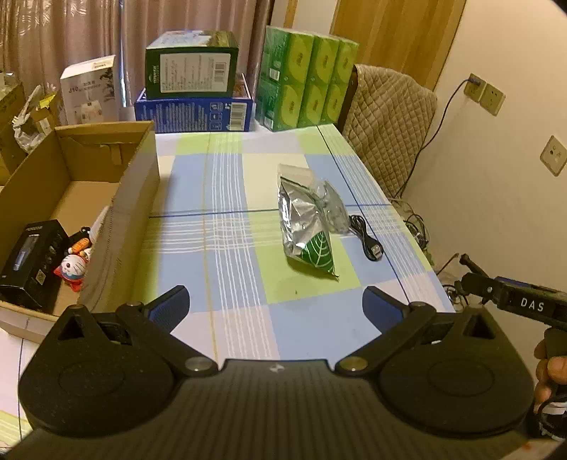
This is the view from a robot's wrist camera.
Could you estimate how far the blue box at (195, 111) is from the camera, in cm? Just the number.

55.0

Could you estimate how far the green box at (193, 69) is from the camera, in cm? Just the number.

47.3

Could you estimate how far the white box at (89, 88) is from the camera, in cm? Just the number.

42.6

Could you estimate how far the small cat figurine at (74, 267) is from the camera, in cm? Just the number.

26.9

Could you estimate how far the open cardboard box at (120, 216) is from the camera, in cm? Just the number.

26.7

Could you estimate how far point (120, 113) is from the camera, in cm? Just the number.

54.0

